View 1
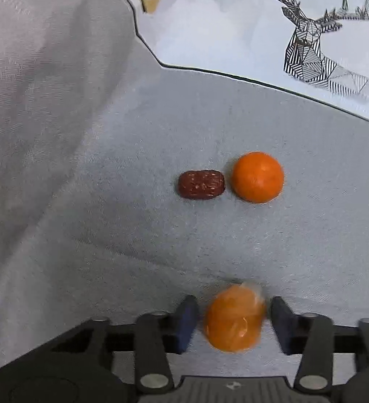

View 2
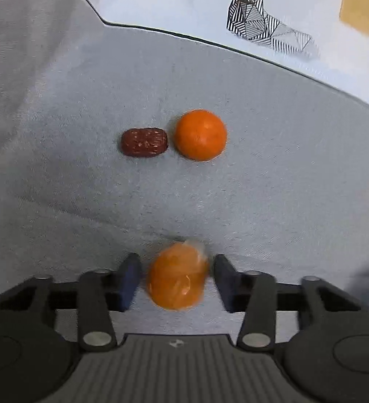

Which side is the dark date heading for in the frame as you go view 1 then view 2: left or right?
left
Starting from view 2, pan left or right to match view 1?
left
